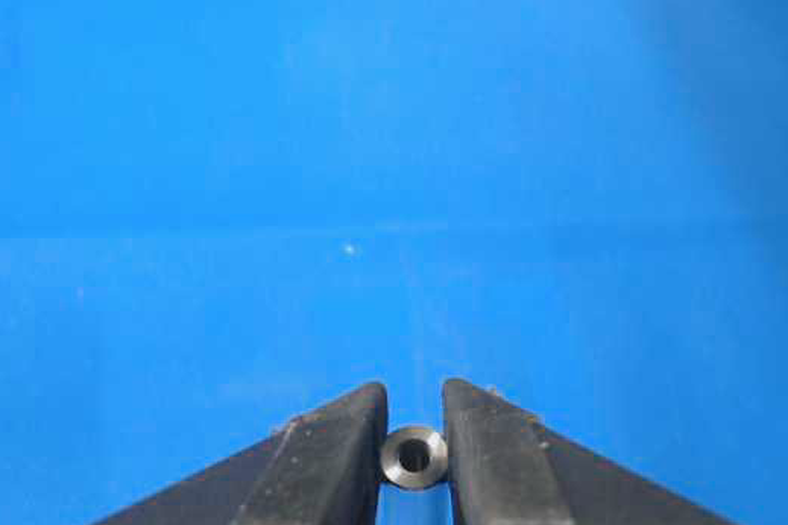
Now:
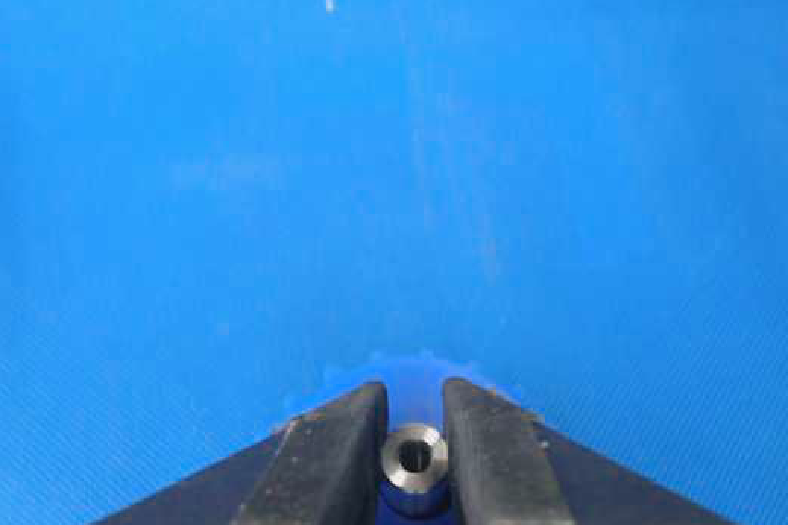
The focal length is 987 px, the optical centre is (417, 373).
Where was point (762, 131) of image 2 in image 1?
[699, 359]
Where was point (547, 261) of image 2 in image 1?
hidden
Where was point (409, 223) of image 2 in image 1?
hidden
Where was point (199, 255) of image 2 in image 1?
hidden
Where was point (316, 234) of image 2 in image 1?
hidden
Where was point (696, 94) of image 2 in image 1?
[646, 329]
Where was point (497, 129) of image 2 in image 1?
[486, 358]
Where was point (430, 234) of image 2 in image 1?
hidden
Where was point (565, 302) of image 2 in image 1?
hidden
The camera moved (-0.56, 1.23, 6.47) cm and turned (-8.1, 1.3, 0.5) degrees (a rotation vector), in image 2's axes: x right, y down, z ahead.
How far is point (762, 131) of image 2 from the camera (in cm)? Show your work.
Same point in image 1: (699, 359)
Lens distortion: small
Without the rotation = (699, 359) rotated by (8.1, -1.3, -0.5) degrees = (677, 216)
Parallax in x = 677 - 762 = -85 px
Pixels from centre = 677 - 417 = 260 px
Depth = (focal length * move right - pixels from centre * move ahead) / parallax = (987 * (-0.56) - 260 * 6.47) / (-85) = (-552.72 - 1682.2) / (-85) = -2234.92 / (-85) = 26.3 cm
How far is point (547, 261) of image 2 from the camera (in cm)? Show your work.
Same point in image 1: hidden, so can't triangulate
Depth ≈ 23.8 cm
